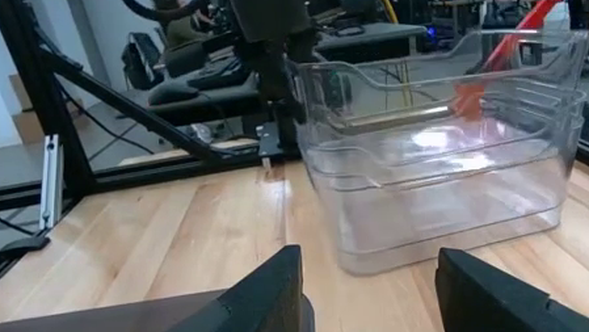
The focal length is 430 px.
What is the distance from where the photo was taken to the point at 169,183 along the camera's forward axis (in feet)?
2.331

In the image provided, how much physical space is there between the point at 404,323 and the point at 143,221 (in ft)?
1.308

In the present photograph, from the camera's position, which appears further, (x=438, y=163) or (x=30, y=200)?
(x=30, y=200)

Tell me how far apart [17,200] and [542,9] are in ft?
2.783

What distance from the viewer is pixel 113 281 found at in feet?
1.501

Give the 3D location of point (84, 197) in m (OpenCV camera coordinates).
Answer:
(-0.336, 0.052, 0.718)

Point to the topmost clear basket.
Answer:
[442,80]

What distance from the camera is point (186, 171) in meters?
0.718

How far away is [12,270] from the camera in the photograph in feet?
1.708

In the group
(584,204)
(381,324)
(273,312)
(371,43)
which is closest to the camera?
(273,312)

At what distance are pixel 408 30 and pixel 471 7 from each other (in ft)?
12.740

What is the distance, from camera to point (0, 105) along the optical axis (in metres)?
4.130

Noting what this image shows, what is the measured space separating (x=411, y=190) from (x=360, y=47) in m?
0.719

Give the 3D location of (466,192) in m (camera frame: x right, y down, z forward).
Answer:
(0.151, 0.023, 0.361)

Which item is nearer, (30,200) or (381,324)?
(381,324)

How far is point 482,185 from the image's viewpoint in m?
0.361

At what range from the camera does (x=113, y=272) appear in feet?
1.560

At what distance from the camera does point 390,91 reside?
0.333m
